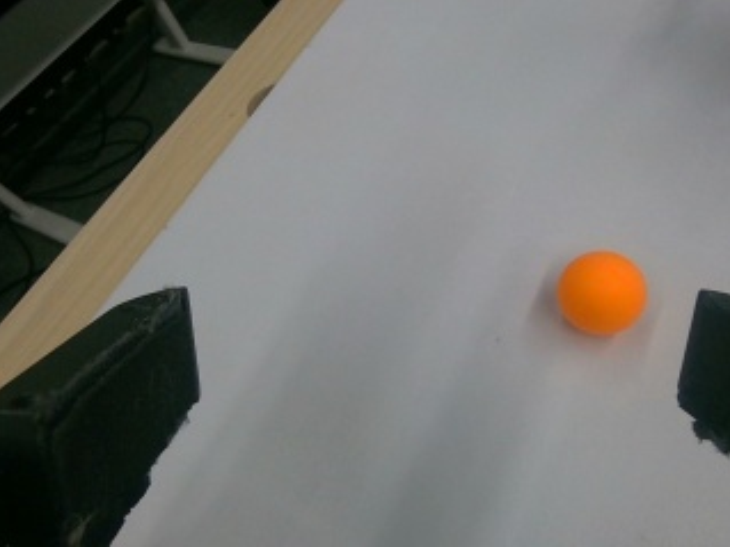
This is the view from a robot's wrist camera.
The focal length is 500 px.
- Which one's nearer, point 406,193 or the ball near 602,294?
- The ball near 602,294.
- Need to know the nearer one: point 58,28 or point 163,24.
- Point 58,28.
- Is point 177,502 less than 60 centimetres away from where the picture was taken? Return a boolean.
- True
